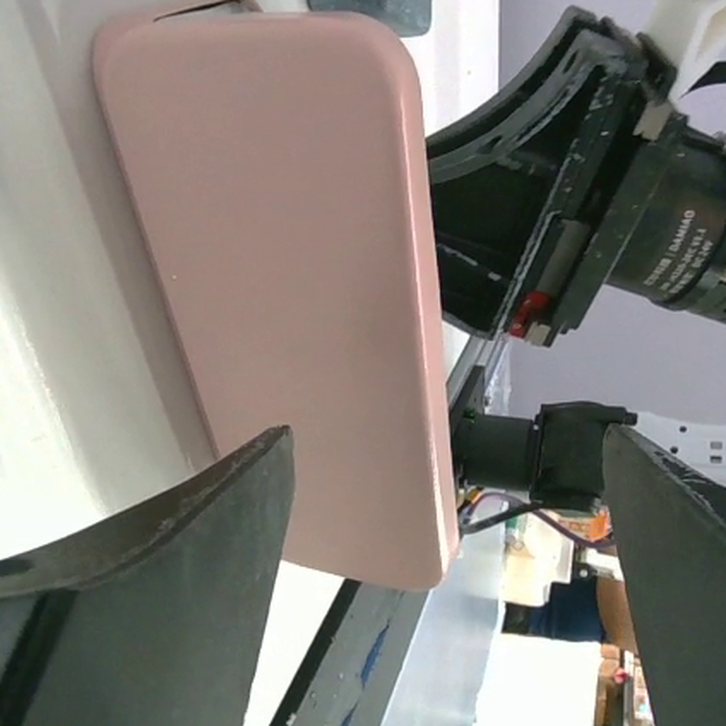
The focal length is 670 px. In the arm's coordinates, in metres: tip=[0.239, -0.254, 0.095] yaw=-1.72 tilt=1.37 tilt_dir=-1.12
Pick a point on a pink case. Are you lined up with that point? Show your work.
Pink case: pixel (269, 130)
Where the gripper would land if lowered straight down: (100, 399)
Gap right in the image ~ 0.006 m
Gap up in the image ~ 0.065 m
Image right, in the arm's axes = (cos(yaw), sin(yaw)) = (cos(-1.72), sin(-1.72)) = (-0.149, -0.989)
Image up, in the arm's axes = (-sin(yaw), cos(yaw)) = (0.989, -0.149)
Move = gap right * image right + gap up * image up = 0.006 * (-0.149, -0.989) + 0.065 * (0.989, -0.149) = (0.063, -0.016) m
Target = tip + move = (0.239, -0.254) + (0.063, -0.016) = (0.302, -0.270) m
Length of the move = sqrt(0.063**2 + (-0.016)**2) = 0.065 m
Lined up (within 0.02 m)? 0.065 >= 0.02, so no
